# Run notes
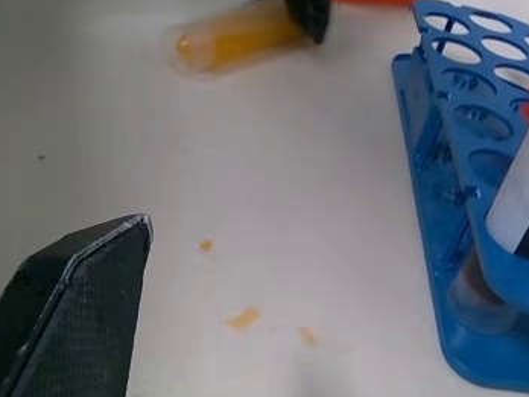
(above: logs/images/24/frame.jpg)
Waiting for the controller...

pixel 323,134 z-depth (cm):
31.1
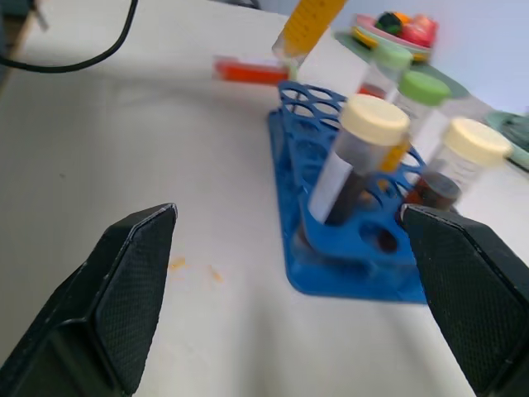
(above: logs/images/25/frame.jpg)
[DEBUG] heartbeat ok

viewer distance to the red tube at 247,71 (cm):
43.5
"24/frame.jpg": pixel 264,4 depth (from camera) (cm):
35.3
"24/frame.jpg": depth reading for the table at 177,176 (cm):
26.7
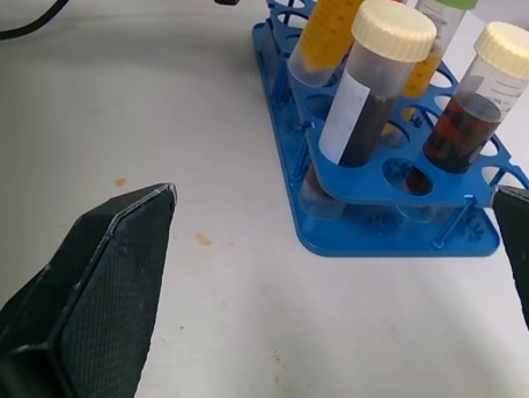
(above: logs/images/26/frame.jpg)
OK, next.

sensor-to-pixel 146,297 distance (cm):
8.6
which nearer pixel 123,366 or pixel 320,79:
pixel 123,366
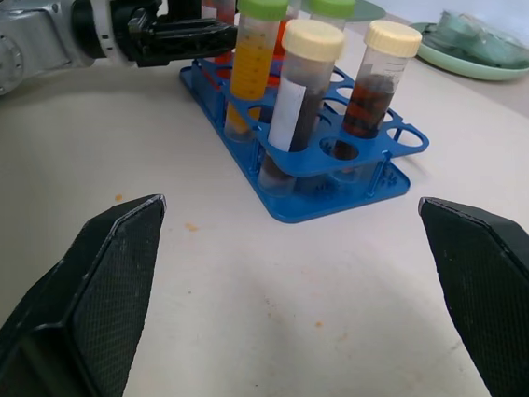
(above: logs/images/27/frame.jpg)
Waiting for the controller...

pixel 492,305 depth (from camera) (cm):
7.2
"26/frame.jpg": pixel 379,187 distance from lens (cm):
22.6
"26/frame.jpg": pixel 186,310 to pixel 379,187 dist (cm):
10.8
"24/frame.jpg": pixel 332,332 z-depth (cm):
21.6
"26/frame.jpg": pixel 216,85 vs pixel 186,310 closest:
pixel 186,310
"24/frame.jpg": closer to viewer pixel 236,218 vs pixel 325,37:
pixel 236,218
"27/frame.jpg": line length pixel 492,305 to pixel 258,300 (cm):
14.3
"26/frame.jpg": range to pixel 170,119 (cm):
28.7
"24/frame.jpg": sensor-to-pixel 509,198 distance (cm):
19.8
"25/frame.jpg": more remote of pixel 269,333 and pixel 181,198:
pixel 181,198
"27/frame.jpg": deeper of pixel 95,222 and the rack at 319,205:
rack at 319,205
